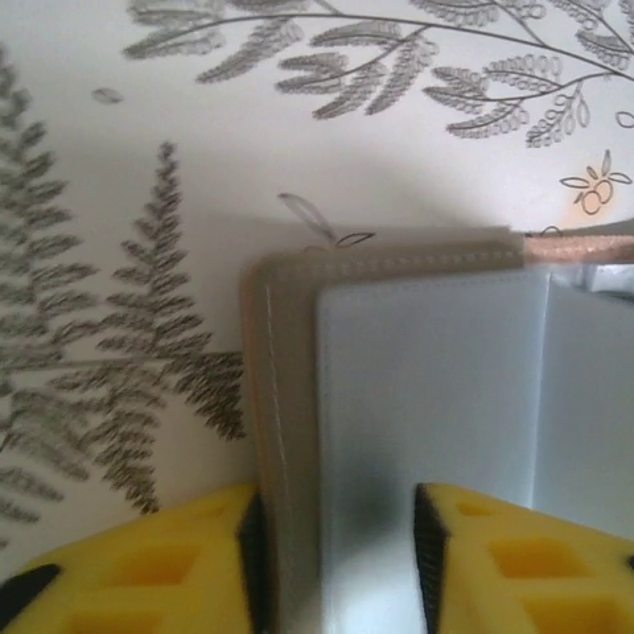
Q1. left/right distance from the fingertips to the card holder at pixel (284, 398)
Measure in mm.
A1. Left by 10 millimeters.

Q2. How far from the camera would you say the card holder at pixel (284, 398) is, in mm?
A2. 89 millimeters.

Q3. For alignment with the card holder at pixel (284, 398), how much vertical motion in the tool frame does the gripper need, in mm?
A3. Up by 20 millimeters.

